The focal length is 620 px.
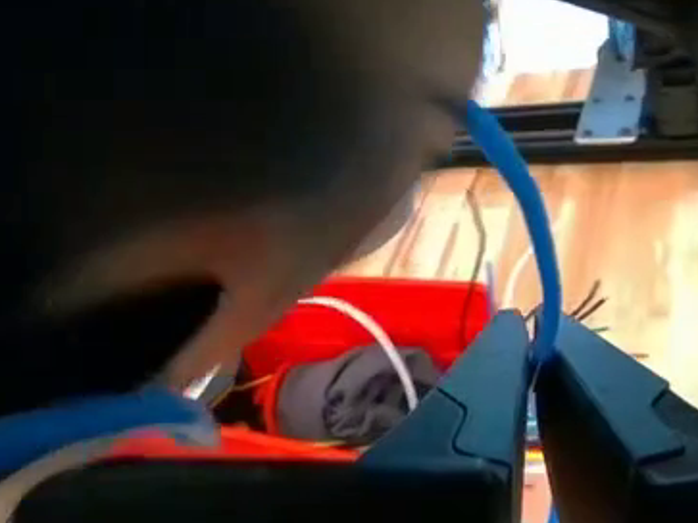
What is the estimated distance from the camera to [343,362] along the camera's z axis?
349mm

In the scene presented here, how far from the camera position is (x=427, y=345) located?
338mm

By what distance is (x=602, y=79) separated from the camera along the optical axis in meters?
0.55

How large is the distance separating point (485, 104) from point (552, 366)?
568 millimetres

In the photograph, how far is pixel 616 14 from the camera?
0.07 meters

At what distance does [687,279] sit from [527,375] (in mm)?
366

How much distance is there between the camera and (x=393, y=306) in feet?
1.11

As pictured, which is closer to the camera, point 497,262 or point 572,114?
point 497,262

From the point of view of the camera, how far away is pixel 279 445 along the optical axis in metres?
0.28

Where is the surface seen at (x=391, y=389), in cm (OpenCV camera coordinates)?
(2.3, 6.7, 32.8)

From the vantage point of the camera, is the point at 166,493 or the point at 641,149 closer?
the point at 166,493

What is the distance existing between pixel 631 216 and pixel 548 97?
0.610 ft

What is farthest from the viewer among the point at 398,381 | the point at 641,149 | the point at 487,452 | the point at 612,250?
the point at 641,149

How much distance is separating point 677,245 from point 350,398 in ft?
0.85

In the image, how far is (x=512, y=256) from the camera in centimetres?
46.3

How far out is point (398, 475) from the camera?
3.6 centimetres

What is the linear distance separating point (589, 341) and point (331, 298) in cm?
27.6

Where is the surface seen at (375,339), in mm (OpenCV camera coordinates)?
(16, 43, 353)

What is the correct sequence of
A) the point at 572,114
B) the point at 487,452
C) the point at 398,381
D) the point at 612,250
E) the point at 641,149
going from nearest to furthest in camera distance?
the point at 487,452, the point at 398,381, the point at 612,250, the point at 641,149, the point at 572,114

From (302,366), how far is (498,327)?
0.987 ft

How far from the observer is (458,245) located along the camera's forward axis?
49.5 cm

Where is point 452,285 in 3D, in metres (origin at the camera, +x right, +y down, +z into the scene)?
(0.053, 0.012, 0.314)

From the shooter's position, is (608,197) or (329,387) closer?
(329,387)
